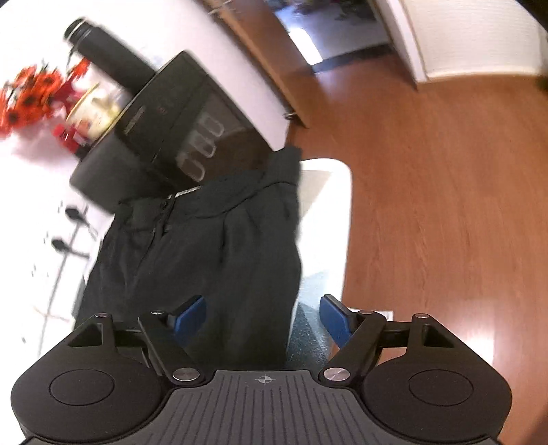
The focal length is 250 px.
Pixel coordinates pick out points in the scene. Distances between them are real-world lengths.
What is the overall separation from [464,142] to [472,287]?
2.148ft

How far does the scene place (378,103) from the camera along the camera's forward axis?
1216mm

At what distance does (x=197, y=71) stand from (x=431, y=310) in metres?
0.945

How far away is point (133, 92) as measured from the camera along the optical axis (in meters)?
0.421

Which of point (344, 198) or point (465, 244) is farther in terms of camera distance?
point (465, 244)

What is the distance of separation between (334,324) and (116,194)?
1.690 feet

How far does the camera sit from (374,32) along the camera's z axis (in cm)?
160.4

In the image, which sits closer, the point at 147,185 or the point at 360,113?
the point at 147,185

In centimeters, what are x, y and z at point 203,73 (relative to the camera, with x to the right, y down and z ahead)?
(-13.6, -36.3, 49.1)

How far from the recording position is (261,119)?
1262 millimetres

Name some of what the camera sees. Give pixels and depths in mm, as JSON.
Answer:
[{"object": "dark bottle", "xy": [102, 45], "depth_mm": 329}, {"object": "black appliance", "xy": [177, 116], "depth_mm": 434}, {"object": "wooden floor", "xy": [445, 171], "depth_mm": 825}, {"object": "garment", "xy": [212, 240], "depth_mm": 252}]

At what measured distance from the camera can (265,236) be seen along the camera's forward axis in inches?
8.67

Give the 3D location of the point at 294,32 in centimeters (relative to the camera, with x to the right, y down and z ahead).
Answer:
(36.5, -227.9, 222.5)

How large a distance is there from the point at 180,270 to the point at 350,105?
148.7 cm

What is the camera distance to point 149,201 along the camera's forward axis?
1.212 feet

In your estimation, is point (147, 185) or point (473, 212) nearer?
point (147, 185)

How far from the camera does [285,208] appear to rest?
8.93 inches

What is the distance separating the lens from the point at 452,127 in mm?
872
